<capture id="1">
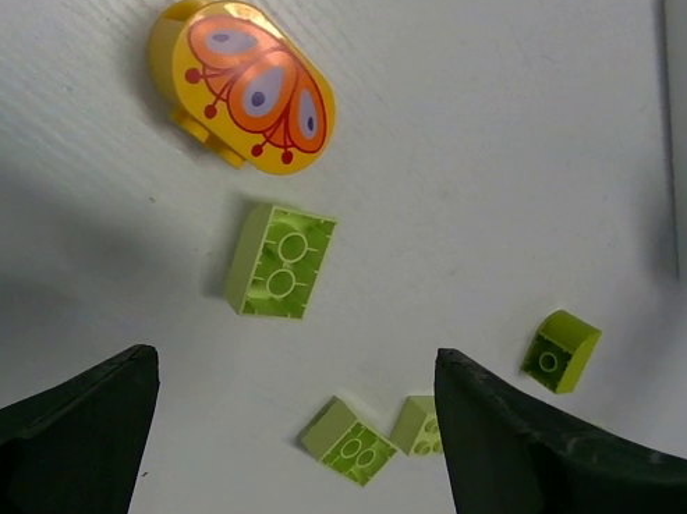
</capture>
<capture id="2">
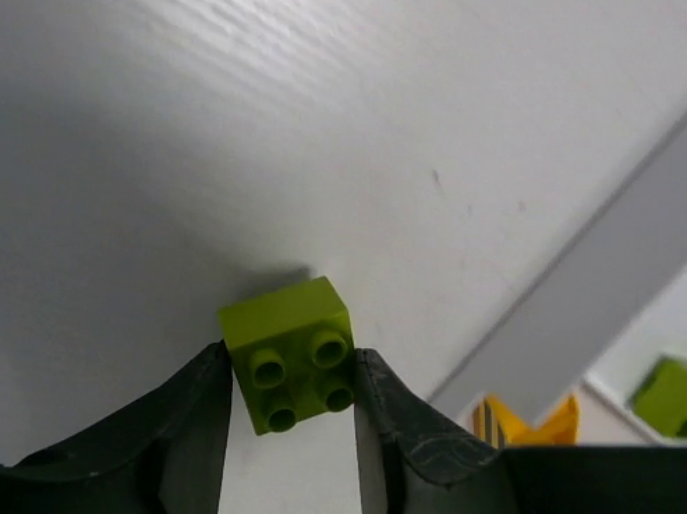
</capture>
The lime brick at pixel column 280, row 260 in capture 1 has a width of 3.5 cm.
